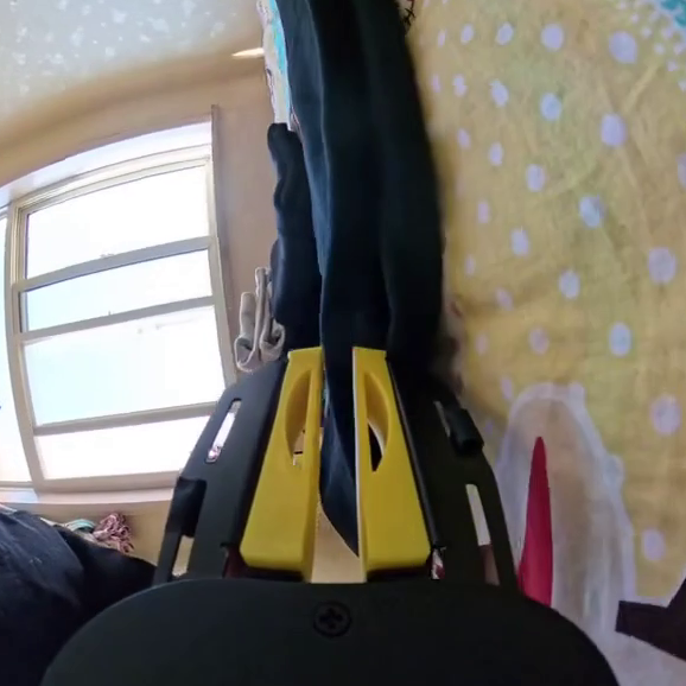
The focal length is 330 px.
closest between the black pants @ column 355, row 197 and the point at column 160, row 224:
the black pants @ column 355, row 197
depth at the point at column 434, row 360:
0.118 m
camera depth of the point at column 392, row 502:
0.068 m
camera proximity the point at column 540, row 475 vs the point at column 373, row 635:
the point at column 373, row 635
